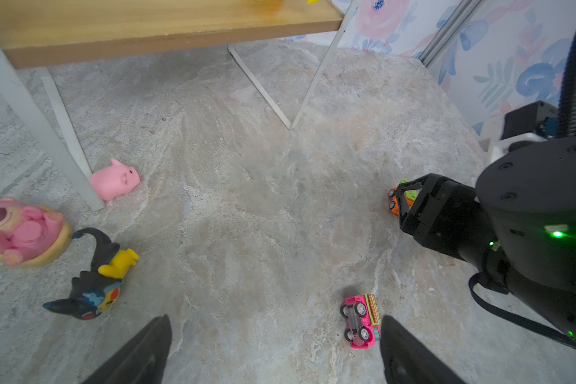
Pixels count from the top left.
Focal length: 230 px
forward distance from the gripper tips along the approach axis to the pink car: 0.10 meters
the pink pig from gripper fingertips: 0.23 meters
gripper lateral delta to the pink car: Right: 0.10 meters
